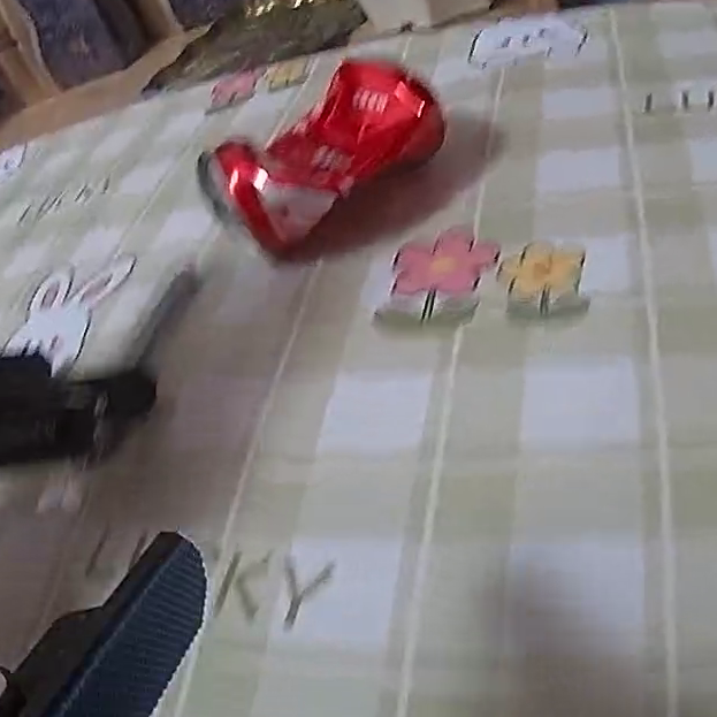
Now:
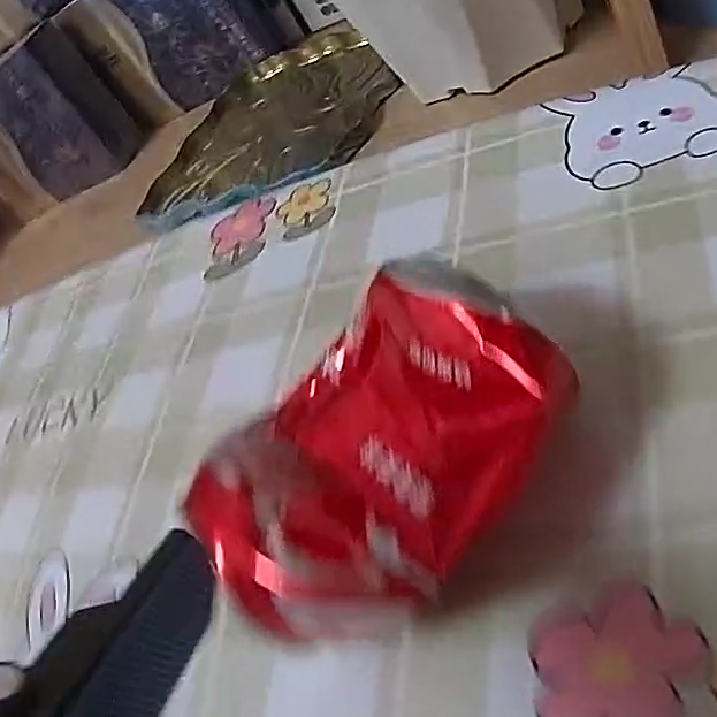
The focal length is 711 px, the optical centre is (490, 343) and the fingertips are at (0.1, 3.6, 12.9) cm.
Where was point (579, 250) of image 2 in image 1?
[467, 94]
